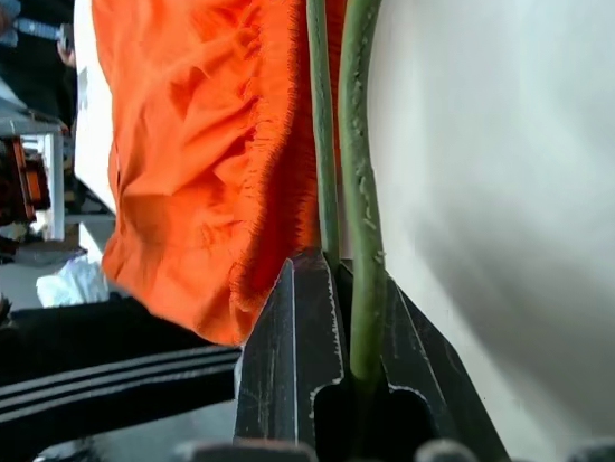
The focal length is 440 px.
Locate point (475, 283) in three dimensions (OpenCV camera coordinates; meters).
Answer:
(0.047, 0.015, 0.123)

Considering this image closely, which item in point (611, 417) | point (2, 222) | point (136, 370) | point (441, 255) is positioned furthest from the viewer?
point (136, 370)

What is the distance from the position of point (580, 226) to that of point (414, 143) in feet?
0.186

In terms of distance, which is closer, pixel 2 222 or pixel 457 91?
pixel 457 91

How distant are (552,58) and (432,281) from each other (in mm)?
67

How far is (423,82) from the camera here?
138mm

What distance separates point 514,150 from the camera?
11.2cm

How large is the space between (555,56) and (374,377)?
8.9 cm

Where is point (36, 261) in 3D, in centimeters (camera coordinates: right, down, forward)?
(-17.9, 2.0, 28.5)

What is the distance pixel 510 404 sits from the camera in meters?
0.115

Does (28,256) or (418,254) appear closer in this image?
(418,254)

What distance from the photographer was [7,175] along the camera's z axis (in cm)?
27.4

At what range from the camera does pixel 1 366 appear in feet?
1.293

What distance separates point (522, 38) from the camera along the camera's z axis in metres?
0.110

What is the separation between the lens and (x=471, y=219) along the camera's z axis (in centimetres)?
12.4

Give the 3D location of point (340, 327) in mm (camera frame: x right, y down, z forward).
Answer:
(5, 14, 65)

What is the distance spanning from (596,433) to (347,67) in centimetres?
9.8

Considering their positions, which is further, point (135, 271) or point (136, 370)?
point (136, 370)

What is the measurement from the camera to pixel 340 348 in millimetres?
62

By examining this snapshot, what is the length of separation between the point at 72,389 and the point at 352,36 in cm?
94.5

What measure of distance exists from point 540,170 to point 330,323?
73mm

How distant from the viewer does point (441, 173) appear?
133 millimetres

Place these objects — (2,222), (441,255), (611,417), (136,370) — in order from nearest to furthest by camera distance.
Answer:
1. (611,417)
2. (441,255)
3. (2,222)
4. (136,370)
